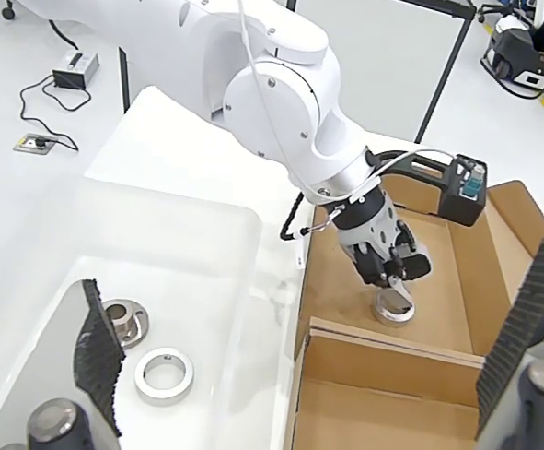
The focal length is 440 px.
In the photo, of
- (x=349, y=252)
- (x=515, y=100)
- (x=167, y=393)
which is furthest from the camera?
(x=515, y=100)

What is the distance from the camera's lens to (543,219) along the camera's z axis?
62.8 centimetres

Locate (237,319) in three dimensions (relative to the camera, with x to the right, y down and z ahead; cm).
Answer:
(-3.9, 9.8, 46.4)

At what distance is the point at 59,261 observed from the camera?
48.7 centimetres

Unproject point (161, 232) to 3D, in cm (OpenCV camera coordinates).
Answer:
(-12.1, 1.0, 49.8)

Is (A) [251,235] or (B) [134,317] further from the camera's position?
(A) [251,235]

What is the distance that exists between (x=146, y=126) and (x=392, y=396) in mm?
522

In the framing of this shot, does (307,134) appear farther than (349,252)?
No

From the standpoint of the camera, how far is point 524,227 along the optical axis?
63.6 cm

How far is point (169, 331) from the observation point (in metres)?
0.442

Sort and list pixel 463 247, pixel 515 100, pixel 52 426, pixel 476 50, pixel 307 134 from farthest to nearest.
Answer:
pixel 476 50, pixel 515 100, pixel 463 247, pixel 307 134, pixel 52 426

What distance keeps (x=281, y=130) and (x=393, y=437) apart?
0.289 m

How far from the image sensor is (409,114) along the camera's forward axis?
1049 millimetres

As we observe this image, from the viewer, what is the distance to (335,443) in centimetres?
37.6

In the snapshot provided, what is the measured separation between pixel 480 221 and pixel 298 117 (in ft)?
1.170

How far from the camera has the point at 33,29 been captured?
2.733 metres

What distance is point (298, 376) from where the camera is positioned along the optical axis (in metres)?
0.359

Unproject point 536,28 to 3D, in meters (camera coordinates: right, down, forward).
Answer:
(1.980, -1.510, 3.197)

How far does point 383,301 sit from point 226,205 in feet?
0.672

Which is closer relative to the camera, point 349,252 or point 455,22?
point 349,252

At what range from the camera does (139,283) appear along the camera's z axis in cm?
48.0

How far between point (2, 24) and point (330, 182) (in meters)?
3.025

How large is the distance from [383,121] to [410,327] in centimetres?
70.2
